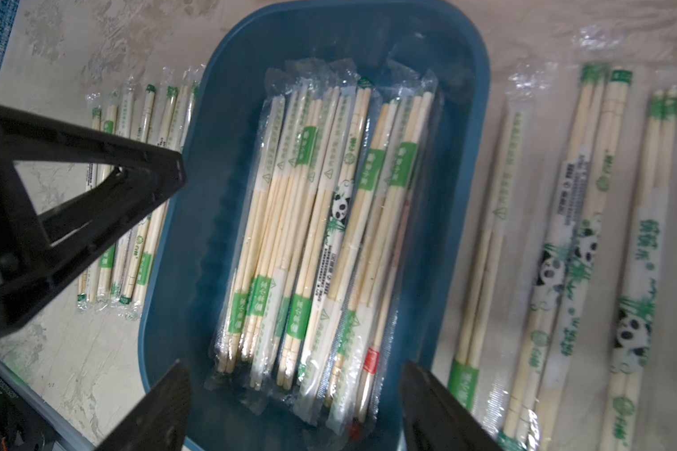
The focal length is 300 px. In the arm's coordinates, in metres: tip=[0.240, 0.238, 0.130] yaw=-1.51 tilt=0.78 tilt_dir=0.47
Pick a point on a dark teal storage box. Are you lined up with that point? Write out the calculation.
Dark teal storage box: pixel (413, 30)
Spot straight below the gripper: (358, 343)
Offset right in the image ≈ 0.045 m
Offset up in the image ≈ 0.155 m
Image right, in the arm's axes = (cos(yaw), sin(yaw)) = (cos(-1.51), sin(-1.51)) = (0.061, -0.998)
Image up, in the arm's axes = (-sin(yaw), cos(yaw)) = (0.998, 0.061)
Move = offset right * image right + offset up * image up = 0.045 * (0.061, -0.998) + 0.155 * (0.998, 0.061) = (0.157, -0.035) m
New position = tip + move = (0.240, 0.238) + (0.157, -0.035) = (0.397, 0.203) m
Distance to move = sqrt(0.157^2 + (-0.035)^2) = 0.161 m
Lined up (within 0.02 m)? 0.161 >= 0.02, so no
